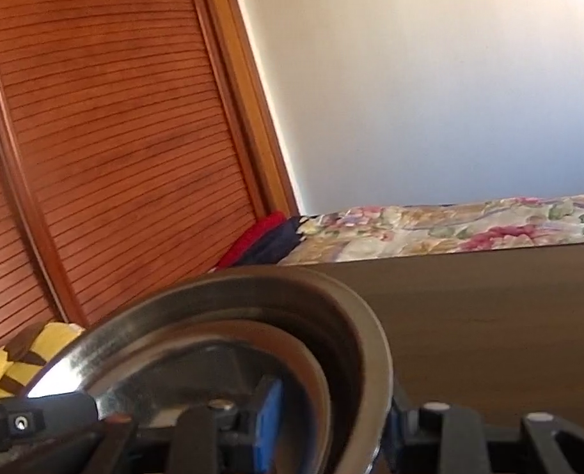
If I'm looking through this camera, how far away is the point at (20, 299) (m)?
0.81 meters
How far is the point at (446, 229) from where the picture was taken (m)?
1.22 meters
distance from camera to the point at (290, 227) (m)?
1.39 meters
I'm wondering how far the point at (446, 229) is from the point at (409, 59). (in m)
1.05 meters
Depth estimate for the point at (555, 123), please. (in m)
1.70 meters
